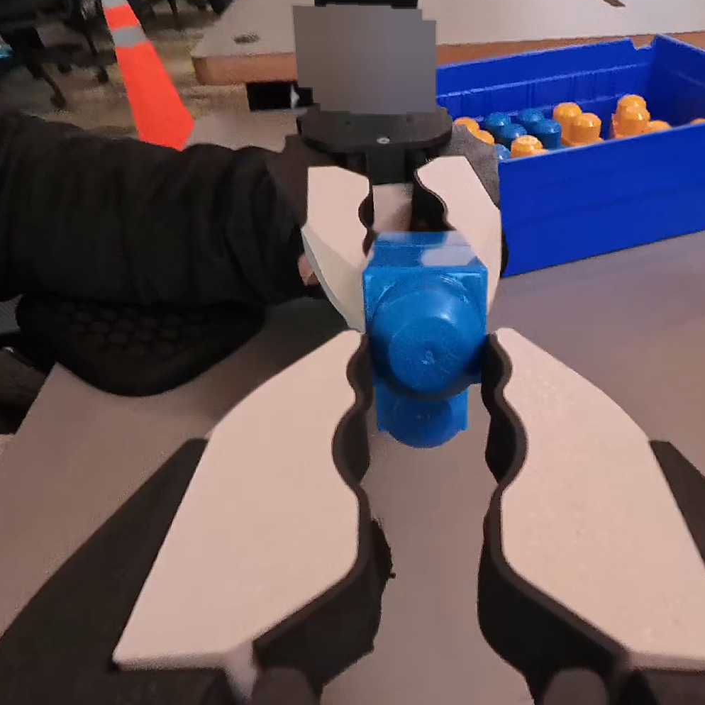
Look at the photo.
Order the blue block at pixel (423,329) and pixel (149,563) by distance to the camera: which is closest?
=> Pixel (149,563).
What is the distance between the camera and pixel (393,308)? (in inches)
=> 5.1in.
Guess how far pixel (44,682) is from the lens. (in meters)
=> 0.064m.
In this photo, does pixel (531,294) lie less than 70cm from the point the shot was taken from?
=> Yes.
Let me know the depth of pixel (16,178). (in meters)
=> 0.419m.
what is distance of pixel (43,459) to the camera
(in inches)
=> 14.1in.
